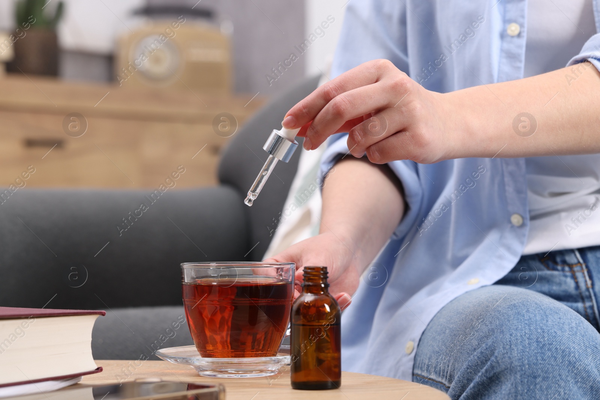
Operator: how long is the thing, the amber glass bottle near column 315, row 335
No need to be exact.
Robot: roughly 10 cm
Operator: how wide would u say the glass cup of tea near column 237, row 307 is
No need to be exact.
Robot: roughly 9 cm
Operator: How much is the width of the amber glass bottle near column 315, row 335? No need to be exact.
Robot: roughly 4 cm
Operator: Work out how far the amber glass bottle near column 315, row 335 is from the camera's viewpoint. No need to be exact.
Robot: roughly 67 cm
Operator: What distance is the glass cup of tea near column 237, row 307 from the camera at? No need to be exact.
Robot: roughly 71 cm
